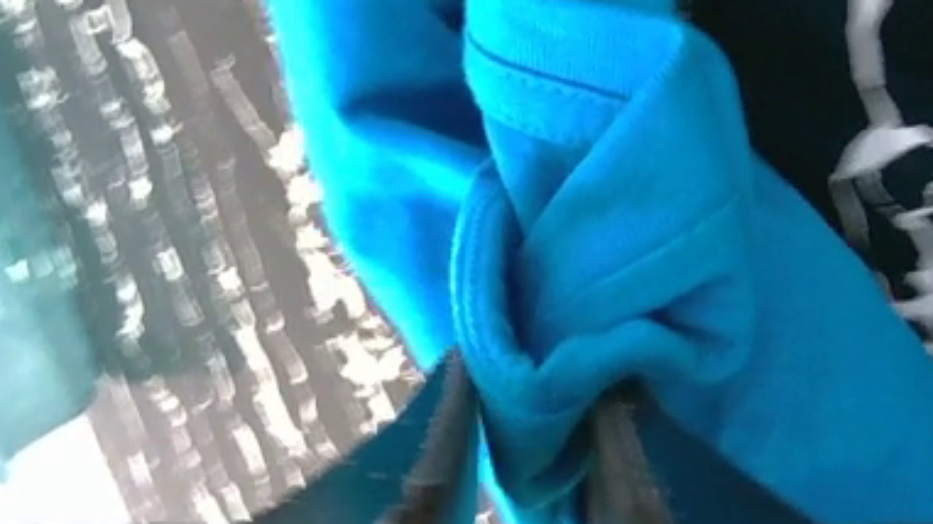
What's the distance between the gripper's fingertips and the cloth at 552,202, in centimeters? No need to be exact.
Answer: 3 cm
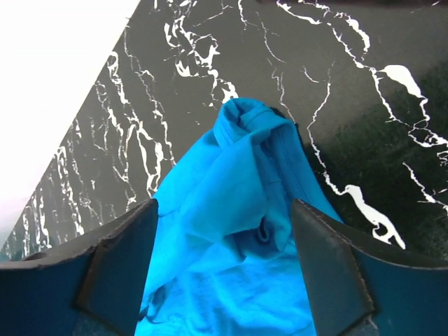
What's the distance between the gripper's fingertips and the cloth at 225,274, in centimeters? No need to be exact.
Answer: 9 cm
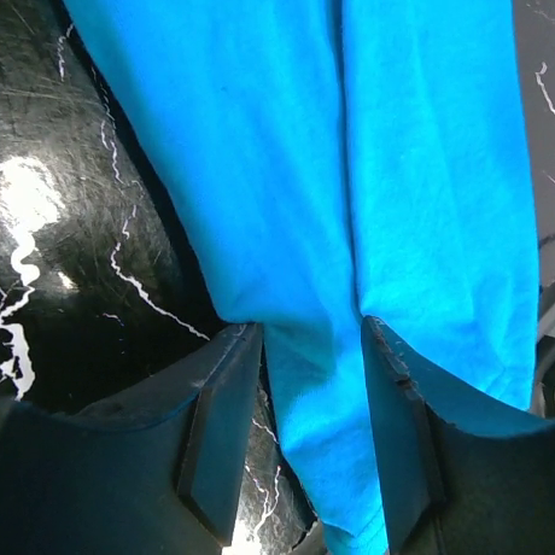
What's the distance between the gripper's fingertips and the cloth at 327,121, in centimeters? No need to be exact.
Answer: 7 cm
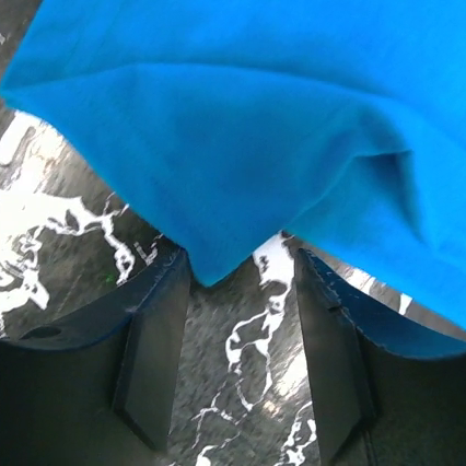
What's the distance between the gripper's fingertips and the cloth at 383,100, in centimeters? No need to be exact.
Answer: 7 cm
